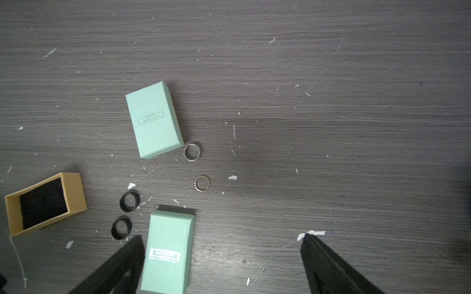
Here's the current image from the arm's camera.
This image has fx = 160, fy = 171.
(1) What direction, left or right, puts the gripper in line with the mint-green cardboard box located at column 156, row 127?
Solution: Pretty sure it's left.
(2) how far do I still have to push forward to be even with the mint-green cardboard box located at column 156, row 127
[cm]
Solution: 12.7cm from the fingertips.
